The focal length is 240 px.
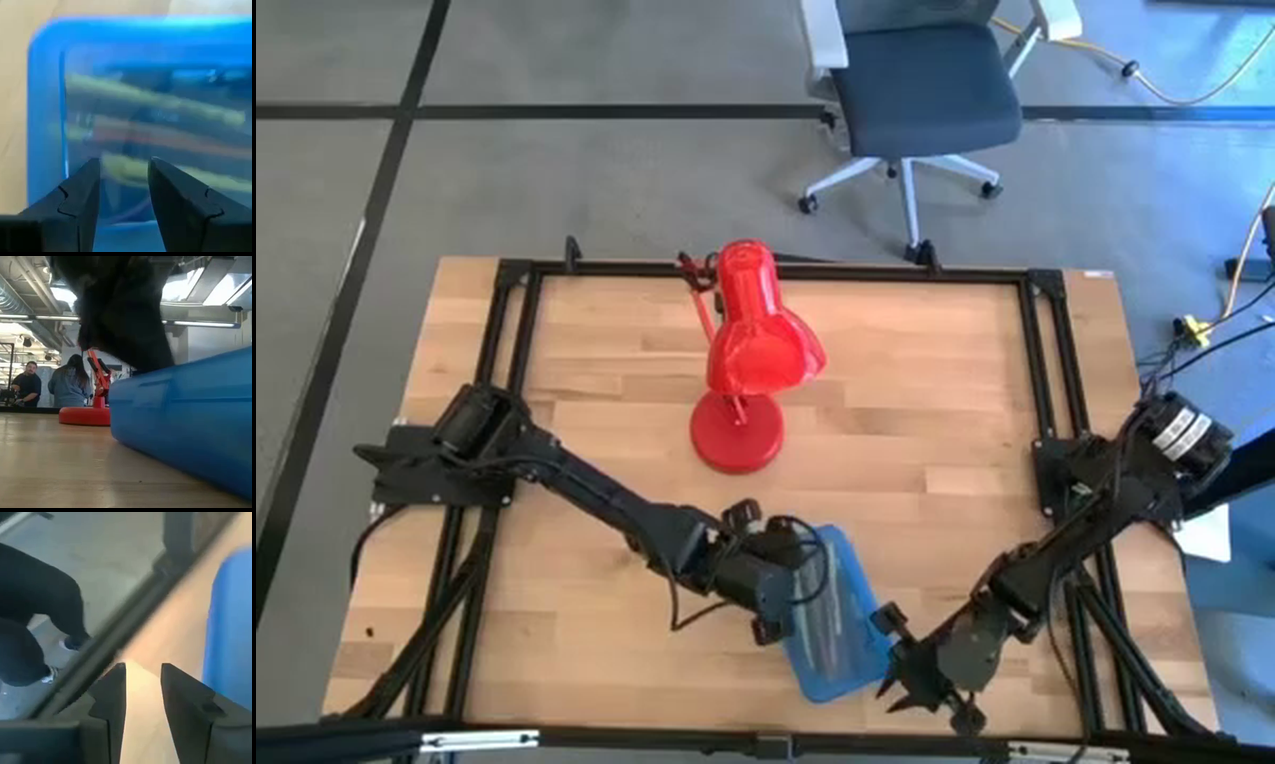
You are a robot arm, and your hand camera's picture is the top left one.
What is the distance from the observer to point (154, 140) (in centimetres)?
18.7

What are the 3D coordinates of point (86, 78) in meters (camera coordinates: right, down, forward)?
(-0.032, -0.039, 0.189)

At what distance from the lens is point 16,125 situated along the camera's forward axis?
16.8 cm

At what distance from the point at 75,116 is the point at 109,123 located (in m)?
0.03

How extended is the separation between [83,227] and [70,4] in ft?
0.66

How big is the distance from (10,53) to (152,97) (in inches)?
4.85

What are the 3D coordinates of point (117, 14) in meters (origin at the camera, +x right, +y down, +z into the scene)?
(-0.008, -0.102, 0.216)

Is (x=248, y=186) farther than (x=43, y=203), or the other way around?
(x=248, y=186)

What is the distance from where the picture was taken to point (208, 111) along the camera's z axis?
20.3 centimetres

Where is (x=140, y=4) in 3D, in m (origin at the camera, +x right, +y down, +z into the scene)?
(0.013, -0.114, 0.223)

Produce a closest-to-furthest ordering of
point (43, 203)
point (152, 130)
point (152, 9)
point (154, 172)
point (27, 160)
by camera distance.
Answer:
point (43, 203) → point (154, 172) → point (27, 160) → point (152, 130) → point (152, 9)

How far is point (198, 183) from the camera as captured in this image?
0.262 feet

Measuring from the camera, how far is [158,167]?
0.09m

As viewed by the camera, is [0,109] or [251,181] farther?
[251,181]

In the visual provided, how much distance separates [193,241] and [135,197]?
10.9 cm

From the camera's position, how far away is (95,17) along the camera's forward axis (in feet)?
0.69

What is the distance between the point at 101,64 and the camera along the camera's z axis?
0.632 ft

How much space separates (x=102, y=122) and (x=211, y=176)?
0.09m

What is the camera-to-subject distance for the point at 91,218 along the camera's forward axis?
84mm

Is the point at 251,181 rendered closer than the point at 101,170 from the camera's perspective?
No

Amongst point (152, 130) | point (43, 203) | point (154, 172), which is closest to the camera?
point (43, 203)

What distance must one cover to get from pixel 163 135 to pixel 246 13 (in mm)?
155

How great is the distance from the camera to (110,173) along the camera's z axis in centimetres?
17.2
